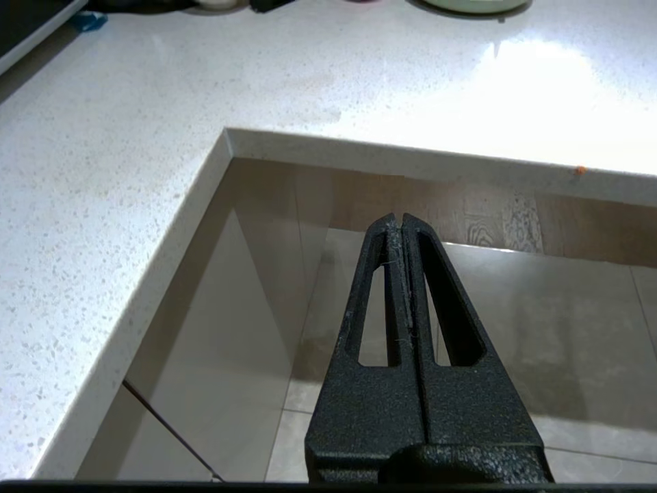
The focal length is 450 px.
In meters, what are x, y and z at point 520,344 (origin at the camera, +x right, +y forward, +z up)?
(0.539, 1.217, -0.275)

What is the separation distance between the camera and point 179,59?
1.655 feet

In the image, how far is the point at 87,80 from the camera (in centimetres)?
47.8

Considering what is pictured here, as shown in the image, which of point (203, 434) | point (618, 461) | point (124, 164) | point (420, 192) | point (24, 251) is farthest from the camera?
point (420, 192)

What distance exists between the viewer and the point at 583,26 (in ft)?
1.866

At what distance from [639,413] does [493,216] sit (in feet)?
2.441

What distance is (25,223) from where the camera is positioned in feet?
1.143

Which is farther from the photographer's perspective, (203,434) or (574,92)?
(203,434)

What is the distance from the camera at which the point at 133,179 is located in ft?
1.236

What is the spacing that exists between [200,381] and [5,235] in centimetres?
24.4

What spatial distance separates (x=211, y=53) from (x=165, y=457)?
0.430 metres

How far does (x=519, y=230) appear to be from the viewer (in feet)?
4.914

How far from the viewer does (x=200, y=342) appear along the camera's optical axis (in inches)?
19.26

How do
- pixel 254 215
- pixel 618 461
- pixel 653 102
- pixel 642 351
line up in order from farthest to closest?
pixel 642 351 → pixel 618 461 → pixel 254 215 → pixel 653 102

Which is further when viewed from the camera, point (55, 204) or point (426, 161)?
point (426, 161)

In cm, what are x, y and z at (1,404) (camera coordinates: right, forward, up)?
(-17.9, 25.6, -8.7)

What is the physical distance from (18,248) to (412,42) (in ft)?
1.477

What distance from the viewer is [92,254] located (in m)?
0.328

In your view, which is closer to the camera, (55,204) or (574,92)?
(55,204)

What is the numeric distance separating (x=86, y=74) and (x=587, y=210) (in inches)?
62.71

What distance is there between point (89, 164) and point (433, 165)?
301mm

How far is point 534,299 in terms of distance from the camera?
1.312 metres

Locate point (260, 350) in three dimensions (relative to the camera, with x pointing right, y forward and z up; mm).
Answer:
(-112, 745, -171)
